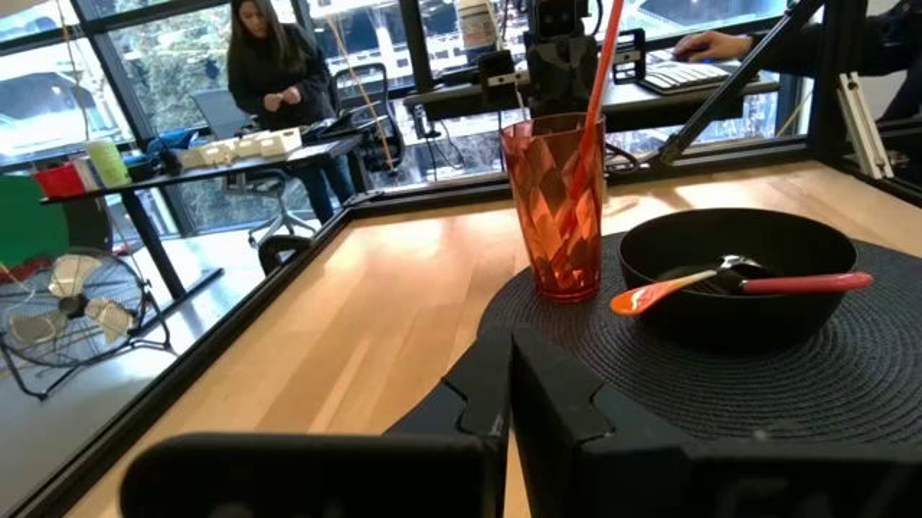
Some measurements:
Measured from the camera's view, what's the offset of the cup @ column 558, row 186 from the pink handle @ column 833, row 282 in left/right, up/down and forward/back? left 13.3 cm / up 7.8 cm / forward 13.5 cm
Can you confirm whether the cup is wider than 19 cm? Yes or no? no
